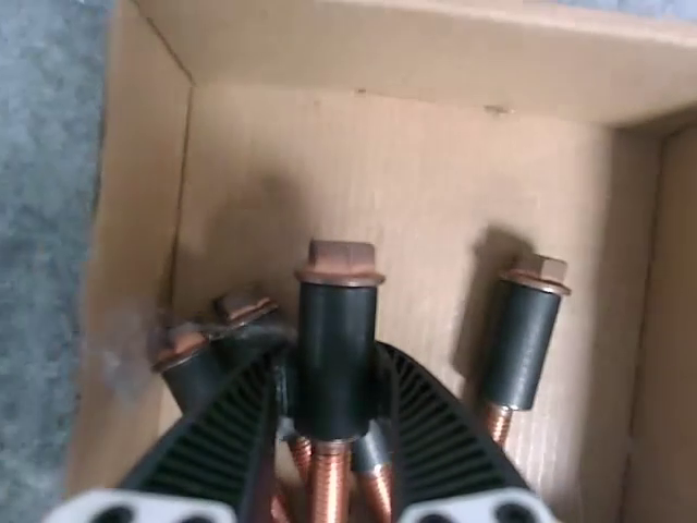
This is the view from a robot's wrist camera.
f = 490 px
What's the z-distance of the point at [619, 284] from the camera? 15.8 cm
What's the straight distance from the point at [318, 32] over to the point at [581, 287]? 11.0 cm
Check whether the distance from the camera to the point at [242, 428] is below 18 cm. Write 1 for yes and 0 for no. 1
